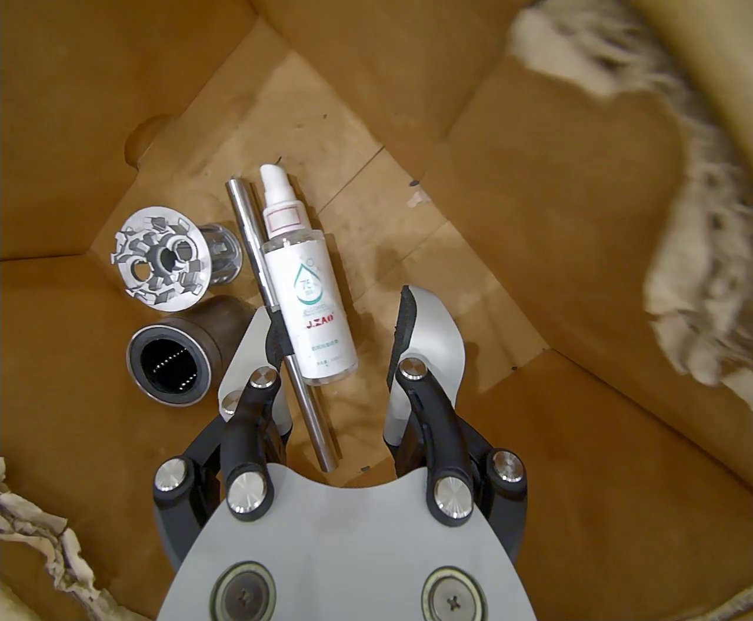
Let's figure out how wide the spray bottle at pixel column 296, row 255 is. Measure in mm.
36 millimeters.

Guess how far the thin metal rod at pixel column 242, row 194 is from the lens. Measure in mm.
189 millimeters.

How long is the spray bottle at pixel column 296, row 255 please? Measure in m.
0.138 meters.

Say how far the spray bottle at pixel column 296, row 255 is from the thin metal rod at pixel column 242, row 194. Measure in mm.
67 millimeters.

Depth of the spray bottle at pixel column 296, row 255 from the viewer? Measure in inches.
6.4 inches.

